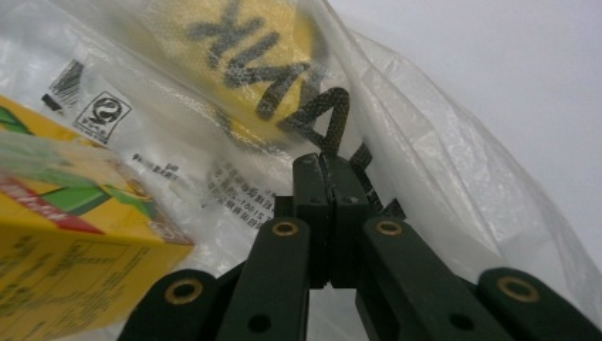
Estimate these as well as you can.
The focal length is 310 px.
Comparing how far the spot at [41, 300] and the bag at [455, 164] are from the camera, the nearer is the spot at [41, 300].
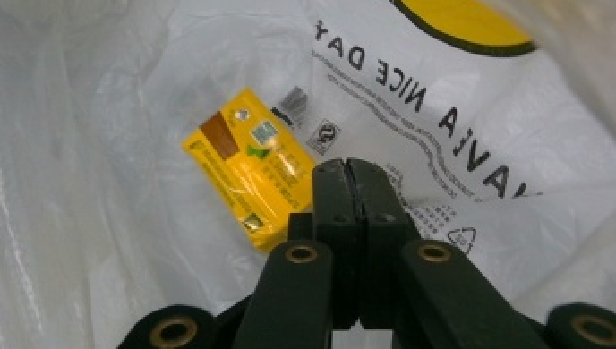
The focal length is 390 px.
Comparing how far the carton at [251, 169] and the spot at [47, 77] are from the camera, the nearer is the carton at [251, 169].
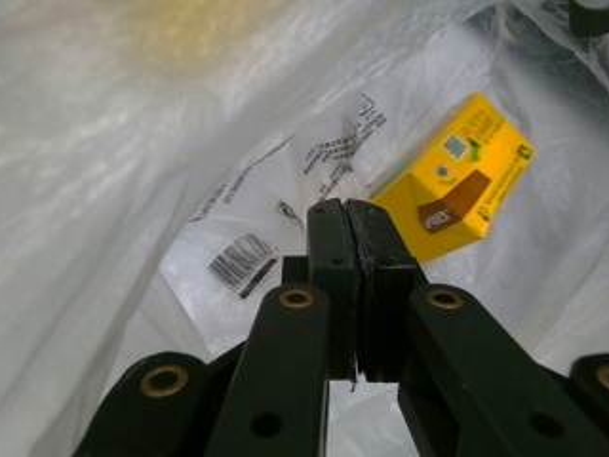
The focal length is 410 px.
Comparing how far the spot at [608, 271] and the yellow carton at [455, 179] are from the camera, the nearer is the yellow carton at [455, 179].
